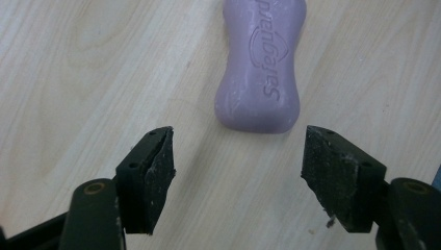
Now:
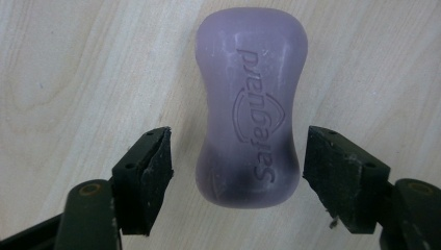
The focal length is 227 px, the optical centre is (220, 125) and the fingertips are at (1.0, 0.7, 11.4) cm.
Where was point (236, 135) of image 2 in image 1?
[250, 61]
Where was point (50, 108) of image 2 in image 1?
[102, 50]
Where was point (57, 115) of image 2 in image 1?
[107, 55]
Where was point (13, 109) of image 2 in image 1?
[74, 48]
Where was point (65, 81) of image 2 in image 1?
[117, 30]
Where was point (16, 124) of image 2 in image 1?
[73, 60]
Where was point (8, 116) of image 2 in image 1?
[69, 53]
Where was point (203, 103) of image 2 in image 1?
[223, 56]
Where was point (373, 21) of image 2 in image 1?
[357, 6]
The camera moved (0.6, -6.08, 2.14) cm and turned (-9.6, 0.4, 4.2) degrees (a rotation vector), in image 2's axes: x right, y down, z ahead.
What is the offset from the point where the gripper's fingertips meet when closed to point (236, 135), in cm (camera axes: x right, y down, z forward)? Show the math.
In image 1: (250, 61)
Lens distortion: small
Without the rotation = (250, 61) rotated by (9.6, -0.4, -4.2) degrees = (244, 15)
Parallax in y = 15 - 135 = -120 px
Pixels from centre = 15 - 125 = -110 px
Depth = (focal length · move down - pixels from centre · move ahead) / parallax = (227 · (-6.08) - (-110) · 2.14) / (-120) = (-1380.16 - (-235.4)) / (-120) = -1144.76 / (-120) = 9.5 cm
Right of the camera = (x - centre x) · depth / focal length = (236 - 220) · 9.5 / 227 = 0.7 cm
Down from the camera = (y - centre y) · depth / focal length = (135 - 125) · 9.5 / 227 = 0.4 cm
Offset = (right, down, depth) - fingertips = (0.7, 0.4, 9.5) - (1.0, 0.7, 11.4) = (-0.3, -0.3, -1.9) cm
Would the fingertips close on that exact spot? yes
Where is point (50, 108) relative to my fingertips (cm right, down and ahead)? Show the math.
In image 1: (102, 50)
Lens distortion: small
Without the rotation = (102, 50) rotated by (9.6, -0.4, -4.2) degrees = (85, 14)
Parallax in y = 14 - 108 = -94 px
Pixels from centre = 14 - 125 = -111 px
Depth = (focal length · move down - pixels from centre · move ahead) / parallax = (227 · (-6.08) - (-111) · 2.14) / (-94) = (-1380.16 - (-237.54)) / (-94) = -1142.62 / (-94) = 12.2 cm
Right of the camera = (x - centre x) · depth / focal length = (50 - 220) · 12.2 / 227 = -9.1 cm
Down from the camera = (y - centre y) · depth / focal length = (108 - 125) · 12.2 / 227 = -0.9 cm
Offset = (right, down, depth) - fingertips = (-9.1, -0.9, 12.2) - (1.0, 0.7, 11.4) = (-10.1, -1.6, 0.8) cm
Would the fingertips close on that exact spot? no
